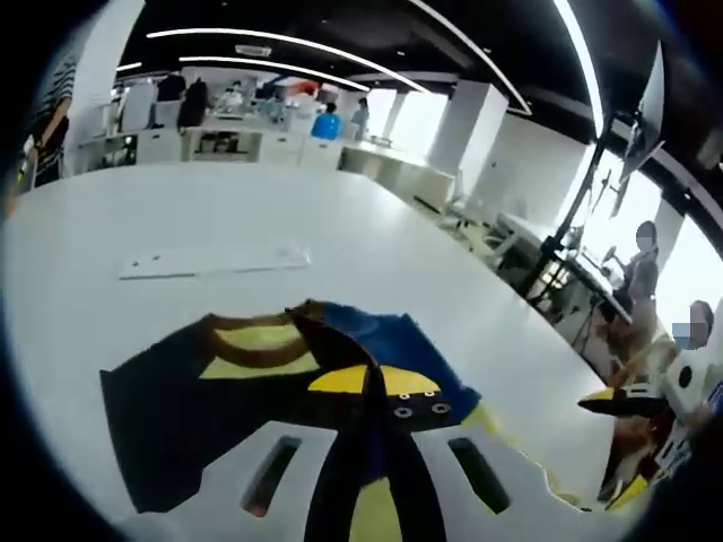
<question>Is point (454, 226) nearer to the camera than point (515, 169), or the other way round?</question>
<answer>point (454, 226)</answer>
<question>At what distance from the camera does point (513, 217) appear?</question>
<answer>1.85 m</answer>
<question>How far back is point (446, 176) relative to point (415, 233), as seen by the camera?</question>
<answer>2.28 m</answer>
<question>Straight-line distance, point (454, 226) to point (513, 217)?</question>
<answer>1.03 m</answer>
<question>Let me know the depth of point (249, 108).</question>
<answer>3.96 m</answer>
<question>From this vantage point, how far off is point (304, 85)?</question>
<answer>4.32 m</answer>
